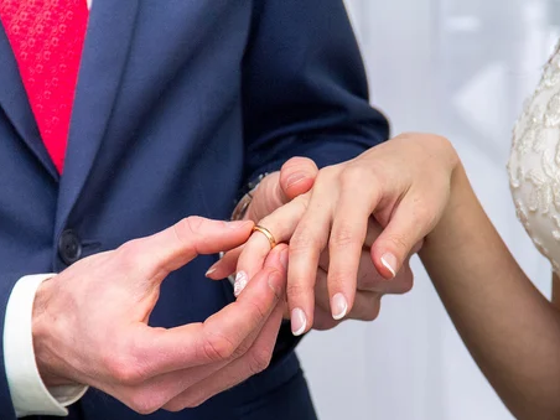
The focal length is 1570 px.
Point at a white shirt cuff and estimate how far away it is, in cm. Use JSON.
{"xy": [26, 359], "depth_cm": 96.8}
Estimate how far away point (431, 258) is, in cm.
116.1
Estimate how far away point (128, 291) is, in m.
0.93
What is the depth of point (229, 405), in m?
1.11
